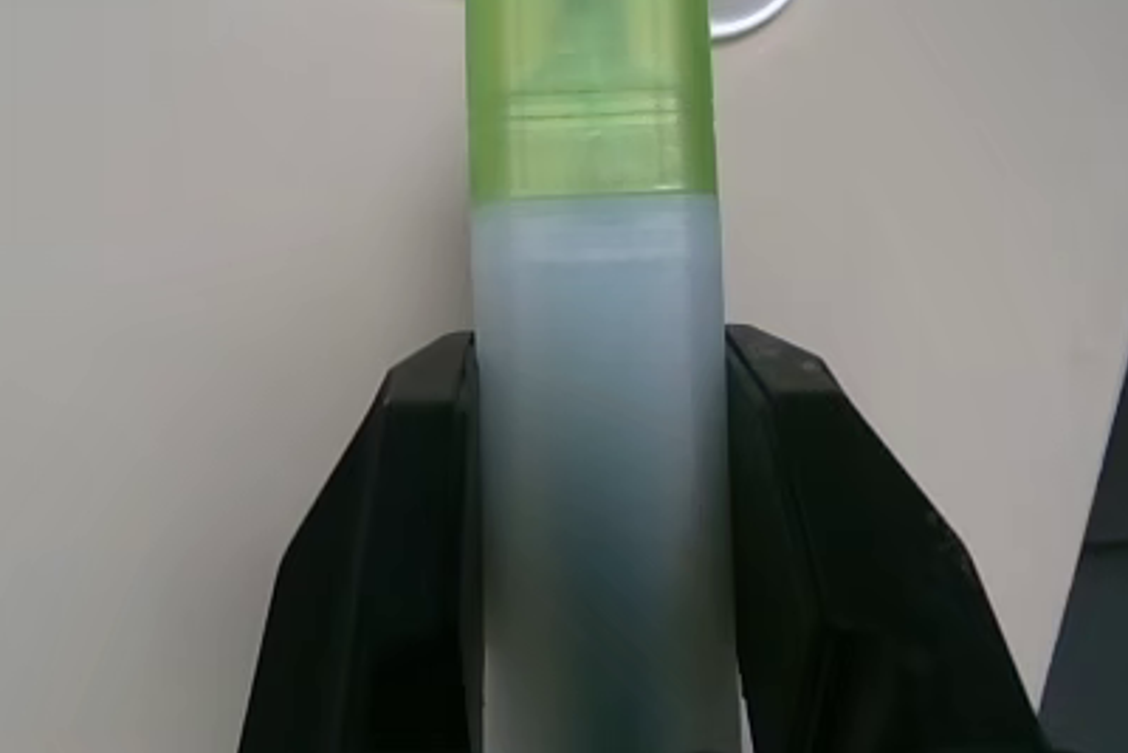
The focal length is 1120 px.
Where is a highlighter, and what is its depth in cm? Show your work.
Location: (590, 328)
Endpoints: (476, 349), (721, 342)
Size in pixels = sqrt((721 - 476)^2 + (349 - 342)^2) = 245 px
True size ≈ 2.3 cm
Distance from the camera = focal length * true size / size in pixels = 1120 * 2.3 / 245 = 10.5 cm
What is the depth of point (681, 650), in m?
0.10
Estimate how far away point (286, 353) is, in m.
0.19
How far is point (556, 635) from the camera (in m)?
0.10
